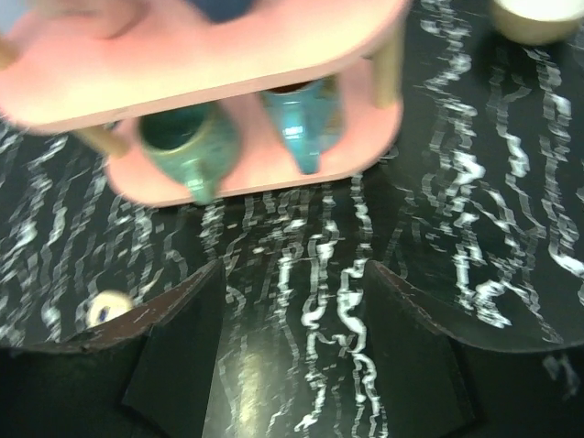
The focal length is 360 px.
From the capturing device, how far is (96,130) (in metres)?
0.444

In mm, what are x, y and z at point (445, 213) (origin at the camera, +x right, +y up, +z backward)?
(169, 6, -394)

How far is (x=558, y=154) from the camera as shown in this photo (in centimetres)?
38.7

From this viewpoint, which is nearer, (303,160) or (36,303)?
(303,160)

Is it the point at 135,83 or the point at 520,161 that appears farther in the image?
the point at 520,161

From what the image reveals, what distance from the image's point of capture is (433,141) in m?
0.428

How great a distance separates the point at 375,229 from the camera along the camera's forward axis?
40.6cm

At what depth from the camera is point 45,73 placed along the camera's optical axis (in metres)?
0.330

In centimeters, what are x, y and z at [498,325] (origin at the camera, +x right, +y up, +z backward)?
(20.1, -10.4, -34.4)

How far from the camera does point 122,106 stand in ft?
0.959

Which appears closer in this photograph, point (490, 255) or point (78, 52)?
point (78, 52)

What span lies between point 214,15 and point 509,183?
0.341 metres

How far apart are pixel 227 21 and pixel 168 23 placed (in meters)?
0.059

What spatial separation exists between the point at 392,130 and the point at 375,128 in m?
0.020

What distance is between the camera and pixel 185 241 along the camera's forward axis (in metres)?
0.459

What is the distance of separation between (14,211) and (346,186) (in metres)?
0.506

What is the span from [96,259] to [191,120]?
234 mm

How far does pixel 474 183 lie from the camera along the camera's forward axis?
39.8 cm

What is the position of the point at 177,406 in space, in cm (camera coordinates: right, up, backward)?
(-3.0, -4.9, -9.3)

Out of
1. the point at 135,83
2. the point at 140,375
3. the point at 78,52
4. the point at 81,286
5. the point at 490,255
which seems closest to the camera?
the point at 140,375

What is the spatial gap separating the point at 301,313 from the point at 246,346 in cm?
7.1

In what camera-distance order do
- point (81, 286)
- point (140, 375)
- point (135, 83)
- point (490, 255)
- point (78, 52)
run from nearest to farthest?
point (140, 375) < point (135, 83) < point (78, 52) < point (490, 255) < point (81, 286)

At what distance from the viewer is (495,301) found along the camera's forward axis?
1.153 ft
